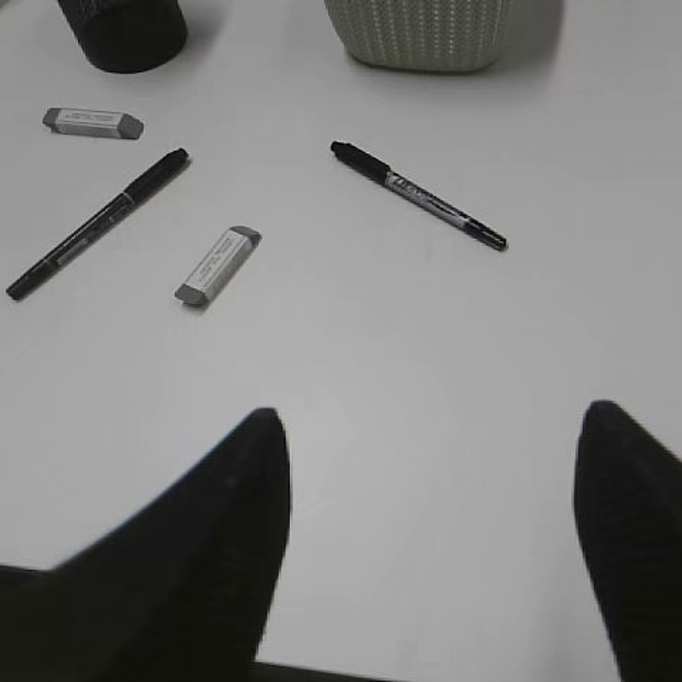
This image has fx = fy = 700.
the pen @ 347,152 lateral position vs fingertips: Left by 5.2 cm.
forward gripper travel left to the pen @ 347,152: 36.4 cm.
